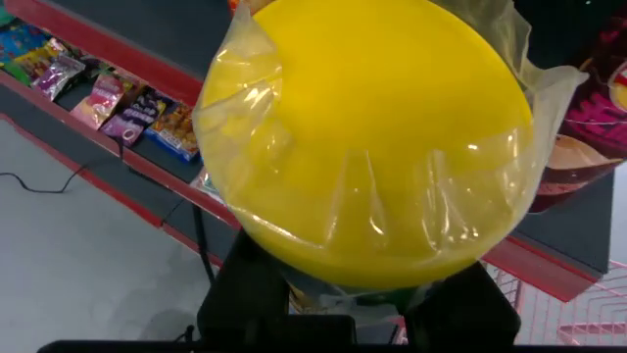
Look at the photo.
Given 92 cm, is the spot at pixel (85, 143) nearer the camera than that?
nope
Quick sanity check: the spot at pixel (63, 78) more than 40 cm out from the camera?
yep
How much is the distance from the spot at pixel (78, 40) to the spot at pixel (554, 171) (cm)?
about 60.8 cm
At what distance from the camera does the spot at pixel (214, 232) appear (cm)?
about 115.0 cm
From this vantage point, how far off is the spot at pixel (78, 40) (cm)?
about 46.3 cm
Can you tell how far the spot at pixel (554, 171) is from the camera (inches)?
about 11.0 in
